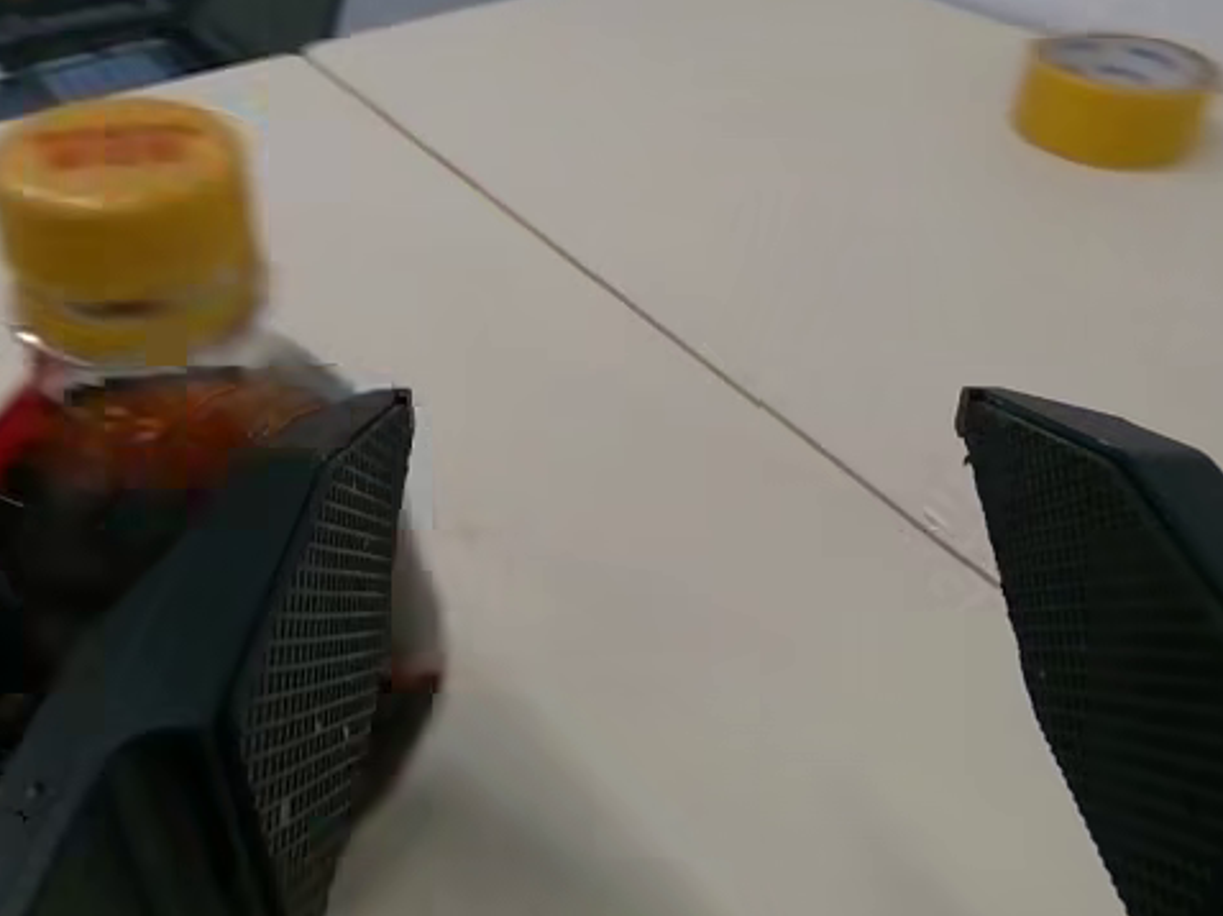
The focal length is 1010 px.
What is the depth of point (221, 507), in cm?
7.3
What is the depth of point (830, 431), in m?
0.343
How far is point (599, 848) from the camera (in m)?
0.227
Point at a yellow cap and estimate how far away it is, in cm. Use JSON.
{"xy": [116, 195], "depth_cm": 10.7}
